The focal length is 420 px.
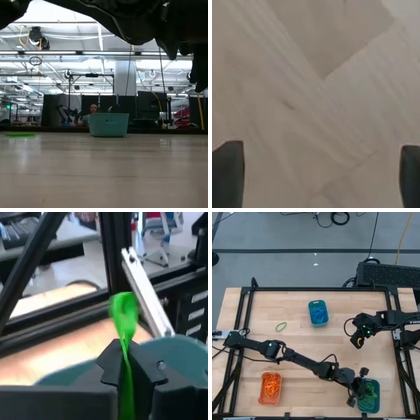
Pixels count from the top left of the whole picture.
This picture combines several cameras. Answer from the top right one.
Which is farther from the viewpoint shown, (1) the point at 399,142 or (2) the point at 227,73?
(2) the point at 227,73

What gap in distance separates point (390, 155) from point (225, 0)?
0.124m

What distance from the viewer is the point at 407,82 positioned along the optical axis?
213 millimetres

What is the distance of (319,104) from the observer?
22.3cm

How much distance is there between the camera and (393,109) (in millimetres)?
214

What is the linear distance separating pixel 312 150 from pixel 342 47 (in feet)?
0.184

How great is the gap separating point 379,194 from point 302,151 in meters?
0.045

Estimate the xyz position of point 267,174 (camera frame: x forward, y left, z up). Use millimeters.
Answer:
(230, 27, -38)

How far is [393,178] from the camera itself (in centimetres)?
21.4

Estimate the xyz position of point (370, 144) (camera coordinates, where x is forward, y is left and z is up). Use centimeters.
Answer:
(21.7, -2.7, -2.1)

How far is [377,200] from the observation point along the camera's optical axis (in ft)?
0.708

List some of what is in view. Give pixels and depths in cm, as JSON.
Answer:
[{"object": "table planks", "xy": [298, 21], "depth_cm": 22.6}]

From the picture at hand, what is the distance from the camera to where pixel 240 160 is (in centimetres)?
9.7

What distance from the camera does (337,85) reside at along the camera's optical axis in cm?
22.1

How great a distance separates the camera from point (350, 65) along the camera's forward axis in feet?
0.719

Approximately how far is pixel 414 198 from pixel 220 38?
0.168m
